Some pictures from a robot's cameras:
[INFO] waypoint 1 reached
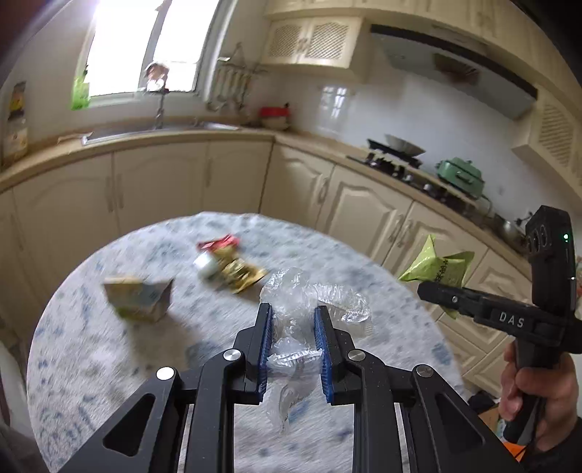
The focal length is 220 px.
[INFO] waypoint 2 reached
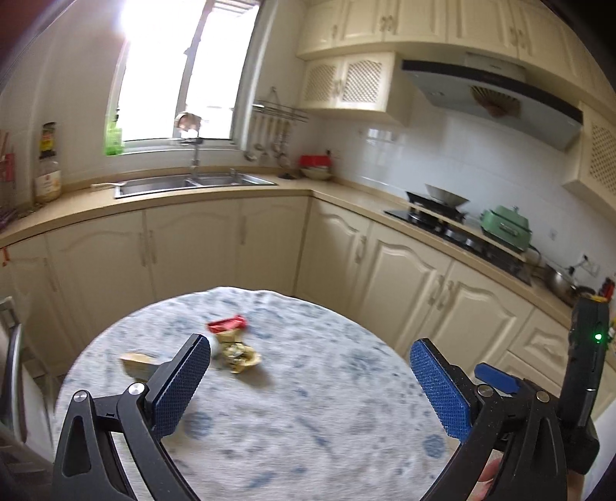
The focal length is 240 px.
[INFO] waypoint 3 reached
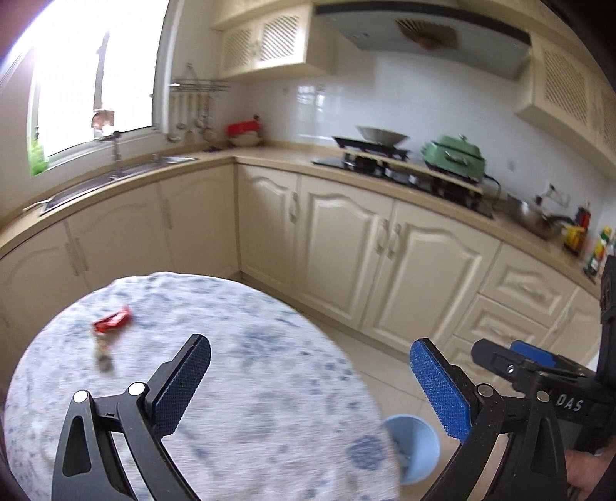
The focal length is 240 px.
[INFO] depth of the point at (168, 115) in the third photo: 1069mm.
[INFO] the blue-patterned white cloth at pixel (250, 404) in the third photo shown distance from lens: 217mm.
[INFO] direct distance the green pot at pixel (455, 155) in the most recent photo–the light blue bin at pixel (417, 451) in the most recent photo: 1013mm.
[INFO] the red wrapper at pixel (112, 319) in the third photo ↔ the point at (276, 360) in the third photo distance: 242mm.
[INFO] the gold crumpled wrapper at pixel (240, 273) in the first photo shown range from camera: 292mm.
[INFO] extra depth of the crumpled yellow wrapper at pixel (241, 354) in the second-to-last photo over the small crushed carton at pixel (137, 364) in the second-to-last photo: 76mm.
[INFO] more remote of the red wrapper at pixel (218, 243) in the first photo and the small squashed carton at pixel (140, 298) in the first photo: The red wrapper.
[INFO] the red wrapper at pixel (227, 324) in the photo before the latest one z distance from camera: 371mm.
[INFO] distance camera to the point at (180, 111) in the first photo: 1088mm.
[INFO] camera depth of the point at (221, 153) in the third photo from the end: 938mm.
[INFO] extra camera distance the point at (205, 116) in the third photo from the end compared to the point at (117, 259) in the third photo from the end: 981mm.
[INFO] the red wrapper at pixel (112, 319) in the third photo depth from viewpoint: 261mm.
